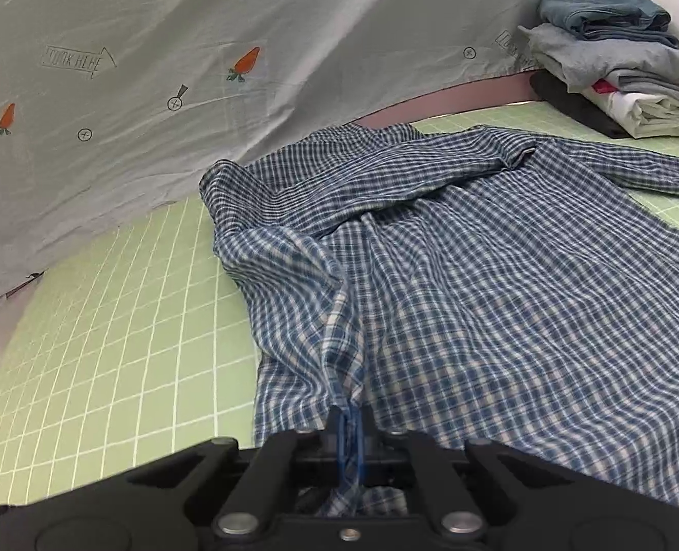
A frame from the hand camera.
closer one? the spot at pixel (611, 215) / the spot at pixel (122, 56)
the spot at pixel (611, 215)
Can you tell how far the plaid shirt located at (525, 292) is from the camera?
0.267 m
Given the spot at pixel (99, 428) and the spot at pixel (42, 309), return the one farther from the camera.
the spot at pixel (42, 309)
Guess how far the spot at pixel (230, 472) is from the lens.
0.079 m
